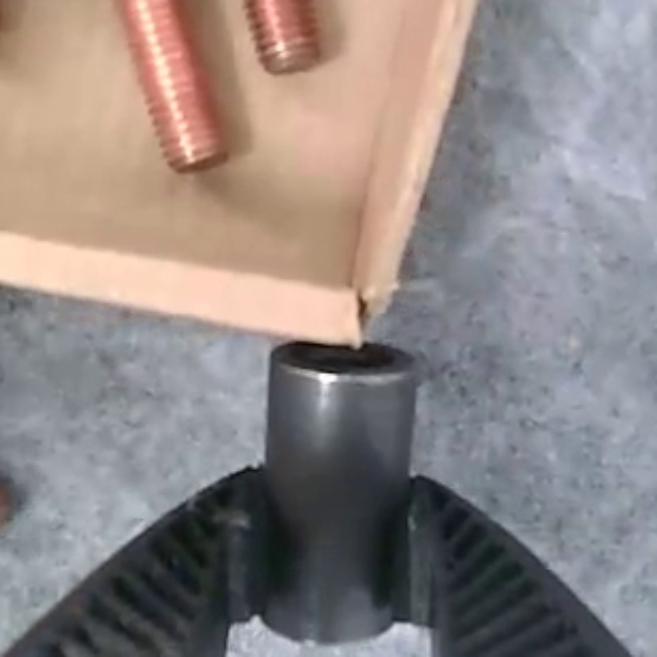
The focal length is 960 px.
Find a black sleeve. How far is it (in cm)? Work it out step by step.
Position in the image: (338, 455)
Edge pixels: (327, 643), (345, 347)
Apparent size = sqrt((345 - 327)**2 + (643 - 347)**2) = 297 px
Actual size ~ 3.7 cm
Distance from the camera = focal length * actual size / apparent size = 960 * 3.7 / 297 = 12.0 cm
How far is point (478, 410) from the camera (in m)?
0.157
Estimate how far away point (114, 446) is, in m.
0.155
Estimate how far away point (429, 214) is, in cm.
15.6
